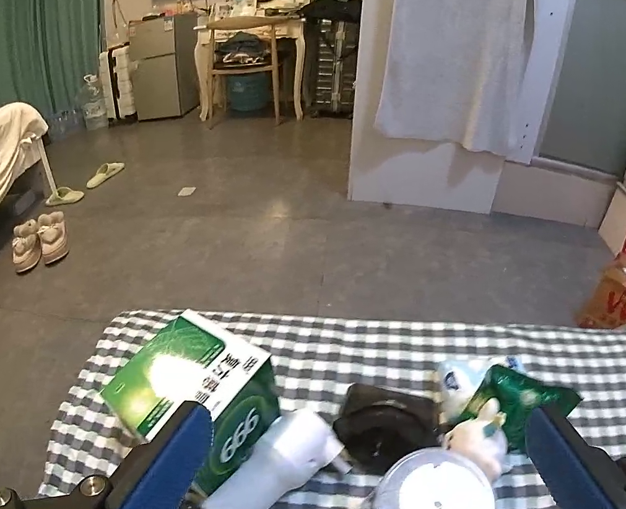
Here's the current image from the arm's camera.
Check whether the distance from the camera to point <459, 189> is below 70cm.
nope
